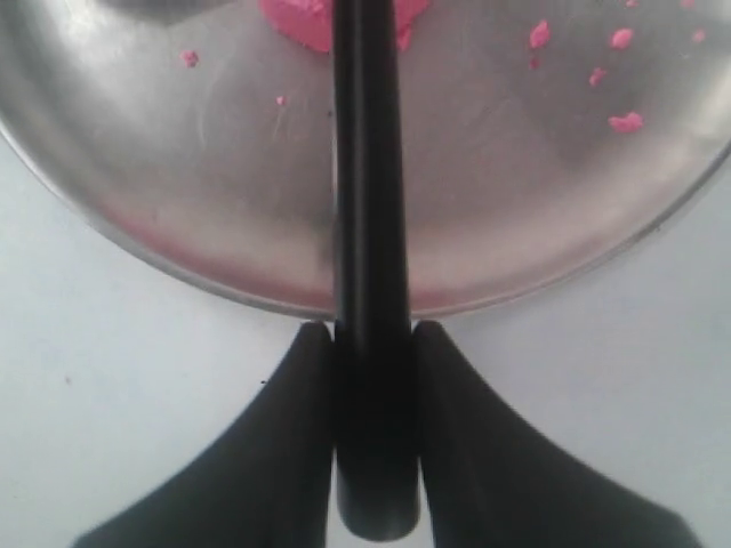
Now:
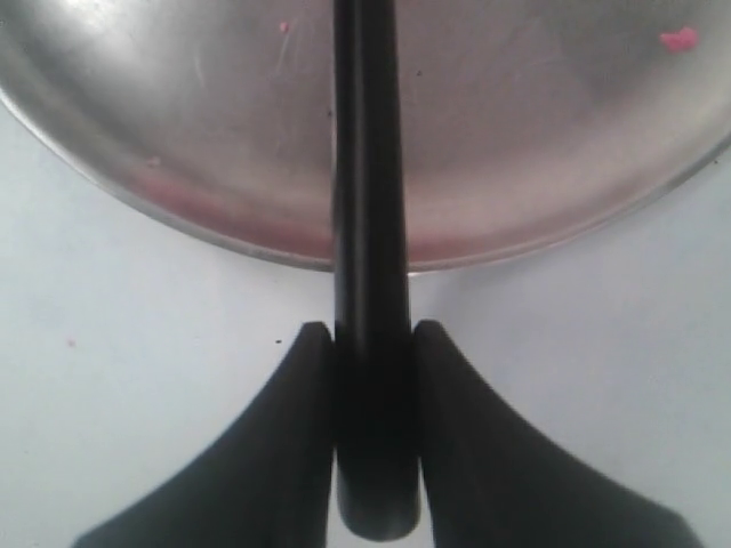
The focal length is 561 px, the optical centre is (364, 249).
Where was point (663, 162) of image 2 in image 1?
[614, 228]
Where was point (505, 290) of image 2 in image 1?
[476, 339]
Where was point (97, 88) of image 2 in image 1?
[106, 147]
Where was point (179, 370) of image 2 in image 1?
[169, 413]
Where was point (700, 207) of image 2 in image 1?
[648, 267]
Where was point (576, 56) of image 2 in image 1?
[538, 133]
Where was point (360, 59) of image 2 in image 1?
moved
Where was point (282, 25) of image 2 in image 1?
[280, 97]
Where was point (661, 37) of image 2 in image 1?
[611, 120]
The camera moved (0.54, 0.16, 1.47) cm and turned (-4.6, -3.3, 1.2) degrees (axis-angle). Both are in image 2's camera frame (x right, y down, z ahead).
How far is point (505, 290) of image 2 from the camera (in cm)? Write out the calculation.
Same point in image 1: (476, 339)
Lens distortion: small
Without the rotation = (476, 339) rotated by (4.6, 3.3, -1.2) degrees = (510, 291)
Disparity in x = 510 − 505 = 5 px, too small to triangulate
Depth by eye ≈ 16.8 cm
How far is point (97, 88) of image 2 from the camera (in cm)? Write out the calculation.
Same point in image 1: (106, 147)
Lens distortion: small
Without the rotation = (106, 147) rotated by (4.6, 3.3, -1.2) degrees = (138, 108)
Disparity in x = 138 − 97 = 41 px
Pixels from centre = 138 − 364 = -226 px
Depth = (focal length × move right − pixels from centre × move ahead) / disparity = (561 × 0.54 − (-226) × 1.47) / 41 = (302.94 − (-332.22)) / 41 = 635.16 / 41 = 15.5 cm
